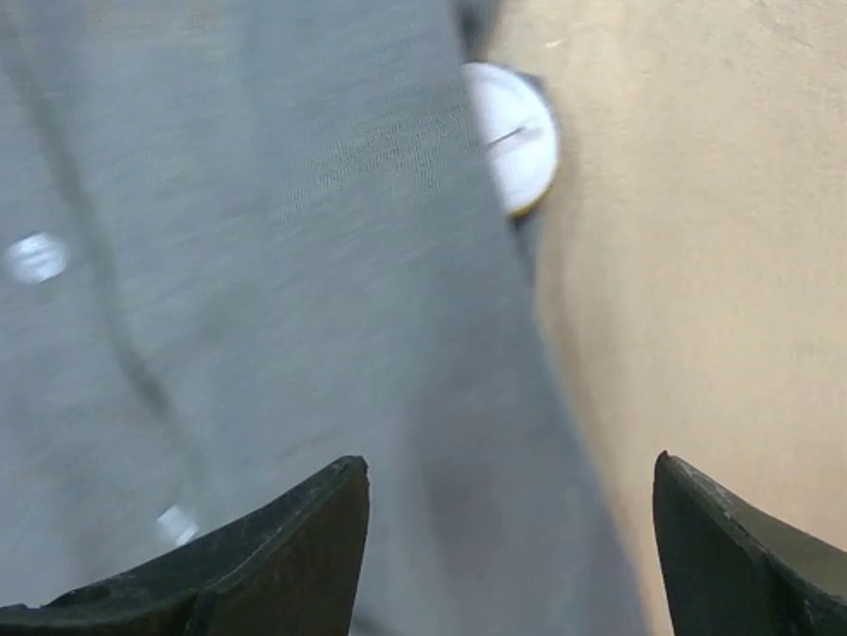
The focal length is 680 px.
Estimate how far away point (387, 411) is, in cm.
22.6
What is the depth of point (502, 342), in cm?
22.7
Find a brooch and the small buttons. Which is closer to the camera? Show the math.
Brooch: pixel (509, 138), depth ≈ 21.6 cm
Small buttons: pixel (36, 256), depth ≈ 19.1 cm
Depths: 19.1 < 21.6
Closer to the camera: small buttons
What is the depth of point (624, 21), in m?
0.21
